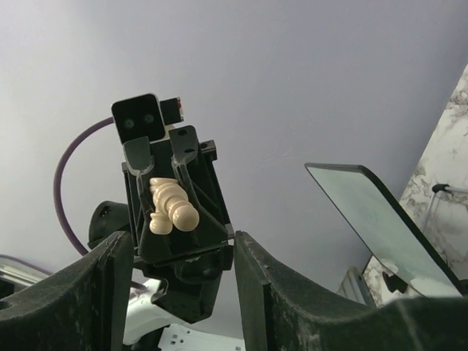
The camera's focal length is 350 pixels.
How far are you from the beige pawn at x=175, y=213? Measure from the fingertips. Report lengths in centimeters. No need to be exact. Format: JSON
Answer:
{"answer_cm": 1}
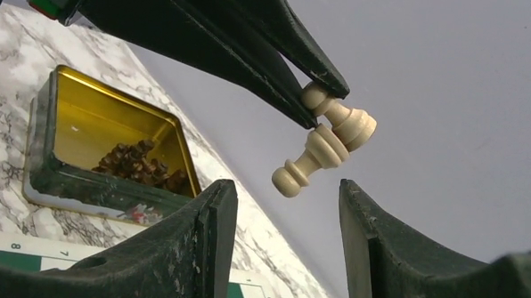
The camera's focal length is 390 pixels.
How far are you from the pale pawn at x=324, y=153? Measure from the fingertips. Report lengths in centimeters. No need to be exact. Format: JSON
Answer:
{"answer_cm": 3}
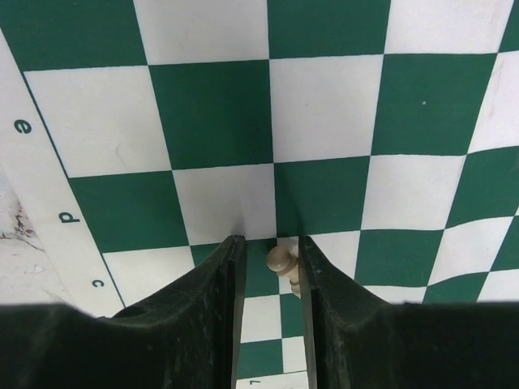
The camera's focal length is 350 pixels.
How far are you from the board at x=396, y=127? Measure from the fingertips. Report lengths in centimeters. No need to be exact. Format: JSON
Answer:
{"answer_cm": 7}
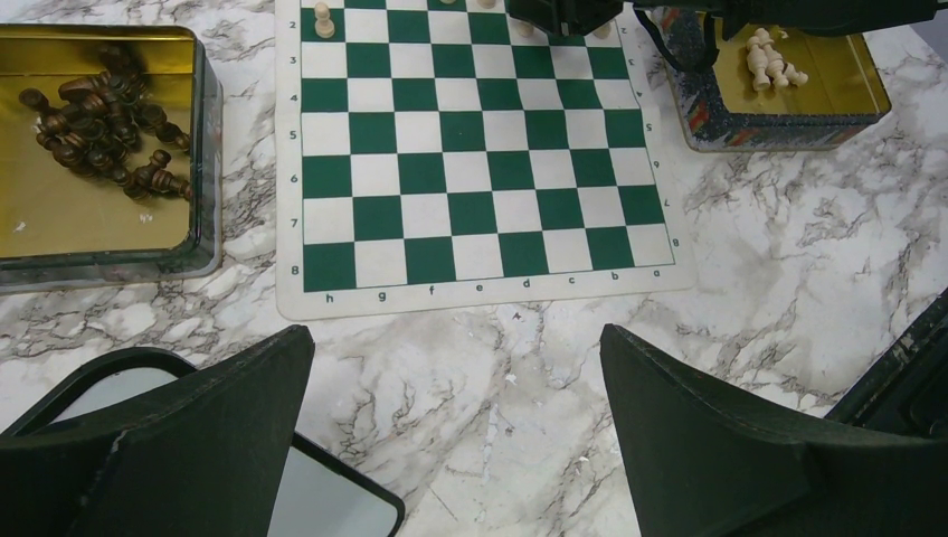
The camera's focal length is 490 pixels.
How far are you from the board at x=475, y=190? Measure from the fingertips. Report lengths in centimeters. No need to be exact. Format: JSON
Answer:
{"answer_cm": 26}
